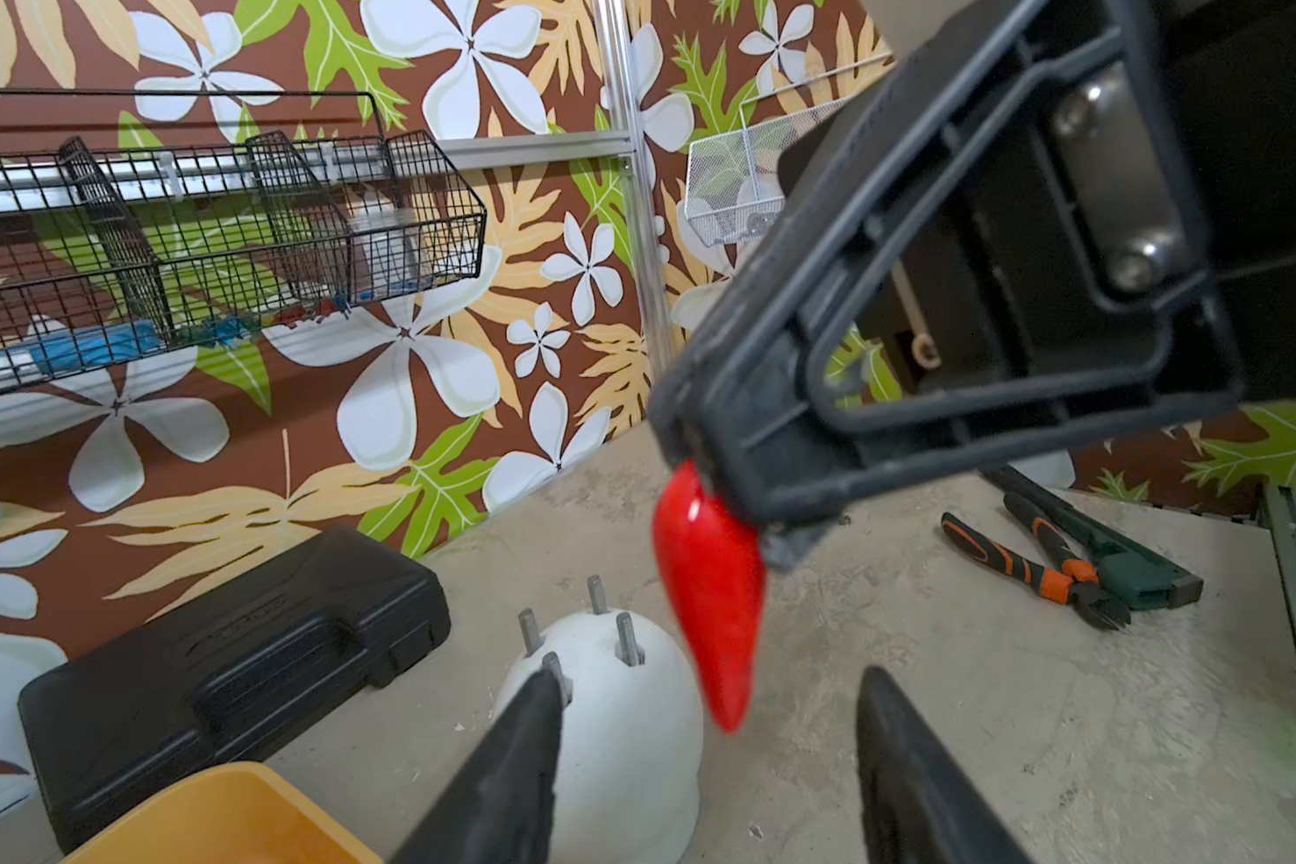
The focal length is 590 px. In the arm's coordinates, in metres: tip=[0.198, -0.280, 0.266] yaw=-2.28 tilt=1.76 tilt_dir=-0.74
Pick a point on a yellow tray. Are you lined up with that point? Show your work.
Yellow tray: pixel (230, 818)
Going straight down, the gripper lands: below the picture
Offset right in the picture ~ -0.300 m
Offset up in the picture ~ 0.177 m
Picture right, in the arm's axes = (cos(yaw), sin(yaw)) = (cos(-2.28), sin(-2.28)) = (-0.651, -0.759)
Picture up, in the arm's axes = (-sin(yaw), cos(yaw)) = (0.759, -0.651)
Move = offset right * picture right + offset up * picture up = -0.300 * (-0.651, -0.759) + 0.177 * (0.759, -0.651) = (0.330, 0.112) m
New position = tip + move = (0.198, -0.280) + (0.330, 0.112) = (0.528, -0.168) m
Length of the move = sqrt(0.330**2 + 0.112**2) = 0.348 m
Lined up (within 0.02 m)? 0.348 >= 0.02, so no
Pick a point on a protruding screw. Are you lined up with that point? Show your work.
Protruding screw: pixel (633, 653)
Going straight down, the gripper lands: below the picture
Offset right in the picture ~ -0.057 m
Offset up in the picture ~ 0.179 m
Picture right, in the arm's axes = (cos(yaw), sin(yaw)) = (cos(-2.28), sin(-2.28)) = (-0.651, -0.759)
Picture up, in the arm's axes = (-sin(yaw), cos(yaw)) = (0.759, -0.651)
Move = offset right * picture right + offset up * picture up = -0.057 * (-0.651, -0.759) + 0.179 * (0.759, -0.651) = (0.173, -0.073) m
New position = tip + move = (0.198, -0.280) + (0.173, -0.073) = (0.371, -0.353) m
Length of the move = sqrt(0.173**2 + (-0.073)**2) = 0.188 m
Lined up (within 0.02 m)? 0.188 >= 0.02, so no
